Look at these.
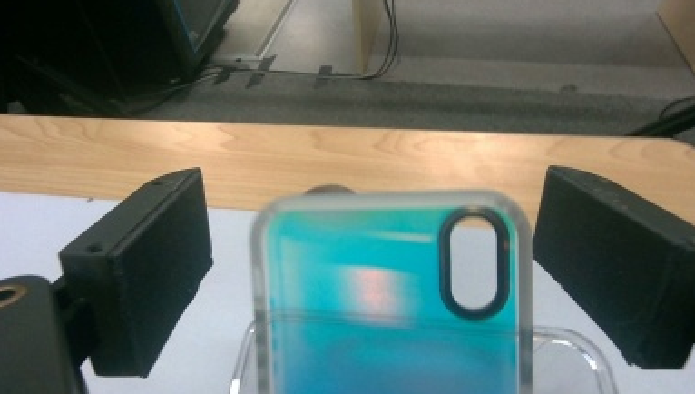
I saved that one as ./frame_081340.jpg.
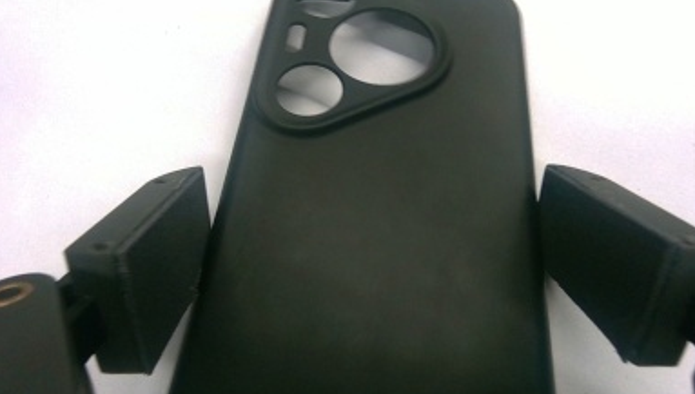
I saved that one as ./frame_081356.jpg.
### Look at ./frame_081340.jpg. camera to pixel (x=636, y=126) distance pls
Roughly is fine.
4 feet.

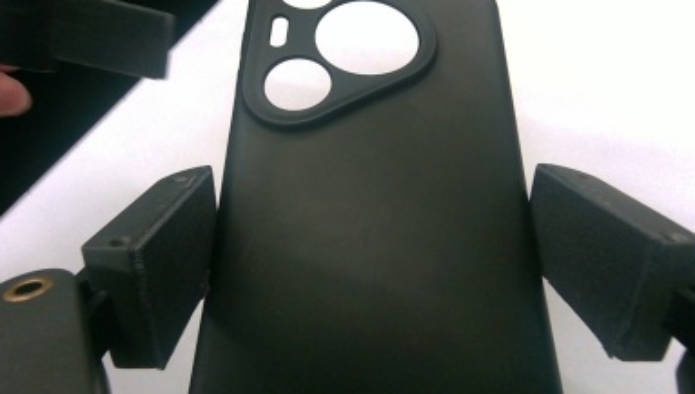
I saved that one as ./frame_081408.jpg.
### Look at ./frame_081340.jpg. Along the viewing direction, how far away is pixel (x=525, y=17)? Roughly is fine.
6 feet.

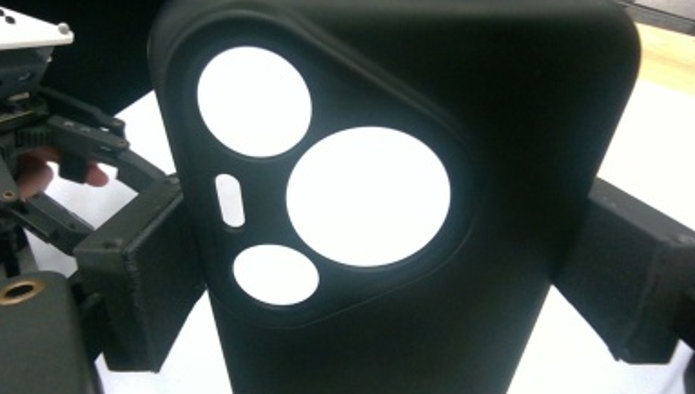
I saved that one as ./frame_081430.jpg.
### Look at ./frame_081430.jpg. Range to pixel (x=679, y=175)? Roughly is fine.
1 foot.

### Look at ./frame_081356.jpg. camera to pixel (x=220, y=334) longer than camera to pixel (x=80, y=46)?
No.

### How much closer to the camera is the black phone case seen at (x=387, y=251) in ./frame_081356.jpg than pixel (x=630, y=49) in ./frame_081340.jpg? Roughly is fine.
5 feet.

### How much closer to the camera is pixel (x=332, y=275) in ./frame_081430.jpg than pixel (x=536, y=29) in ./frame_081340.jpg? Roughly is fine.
5 feet.

